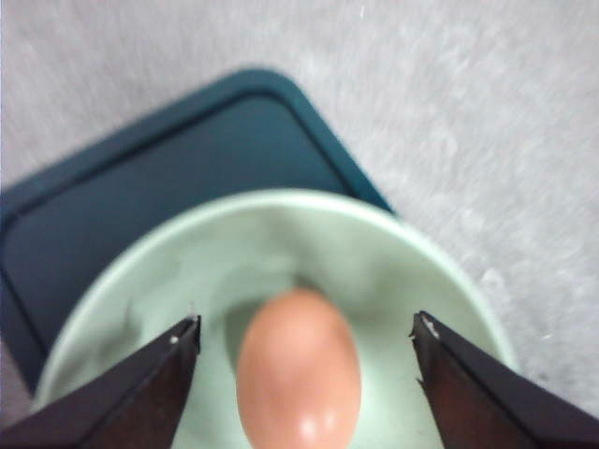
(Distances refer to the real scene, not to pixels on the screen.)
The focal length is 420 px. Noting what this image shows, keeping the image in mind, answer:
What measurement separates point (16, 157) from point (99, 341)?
0.123 metres

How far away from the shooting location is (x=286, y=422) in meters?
0.135

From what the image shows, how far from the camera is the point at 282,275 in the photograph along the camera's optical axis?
171 millimetres

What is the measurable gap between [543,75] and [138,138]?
8.54 inches

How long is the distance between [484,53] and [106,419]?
248mm

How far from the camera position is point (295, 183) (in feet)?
0.663

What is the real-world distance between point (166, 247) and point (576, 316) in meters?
0.181

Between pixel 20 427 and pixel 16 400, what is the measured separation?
0.390 feet

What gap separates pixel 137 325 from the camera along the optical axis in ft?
0.460

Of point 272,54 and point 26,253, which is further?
point 272,54

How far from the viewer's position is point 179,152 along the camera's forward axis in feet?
0.666

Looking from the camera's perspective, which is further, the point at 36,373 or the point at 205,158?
the point at 205,158

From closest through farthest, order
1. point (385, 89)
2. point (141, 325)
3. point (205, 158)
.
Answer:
point (141, 325), point (205, 158), point (385, 89)

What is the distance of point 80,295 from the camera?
179 mm

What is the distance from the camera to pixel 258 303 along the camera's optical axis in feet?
0.584

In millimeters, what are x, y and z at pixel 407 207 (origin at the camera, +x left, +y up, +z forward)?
(-46, 8, 205)

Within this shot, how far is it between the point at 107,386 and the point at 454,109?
0.205 meters

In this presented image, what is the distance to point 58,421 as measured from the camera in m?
0.074

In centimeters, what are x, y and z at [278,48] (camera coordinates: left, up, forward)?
(1.8, 9.5, 23.0)

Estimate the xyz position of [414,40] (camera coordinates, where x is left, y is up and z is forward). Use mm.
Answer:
(-57, 103, 239)

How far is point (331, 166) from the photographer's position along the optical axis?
0.205 meters

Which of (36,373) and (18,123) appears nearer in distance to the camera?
(36,373)

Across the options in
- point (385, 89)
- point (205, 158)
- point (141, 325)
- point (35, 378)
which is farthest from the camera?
point (385, 89)
